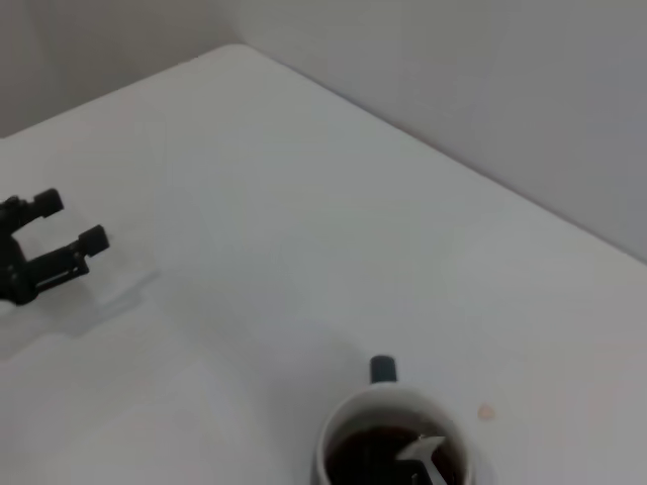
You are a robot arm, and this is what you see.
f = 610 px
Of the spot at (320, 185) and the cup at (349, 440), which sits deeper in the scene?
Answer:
The spot at (320, 185)
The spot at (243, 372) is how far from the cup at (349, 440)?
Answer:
Roughly 11.8 cm
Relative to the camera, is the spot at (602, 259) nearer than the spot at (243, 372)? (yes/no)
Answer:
No
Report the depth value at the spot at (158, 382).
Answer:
Roughly 44.1 cm
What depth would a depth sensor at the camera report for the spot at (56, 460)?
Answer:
Roughly 40.3 cm
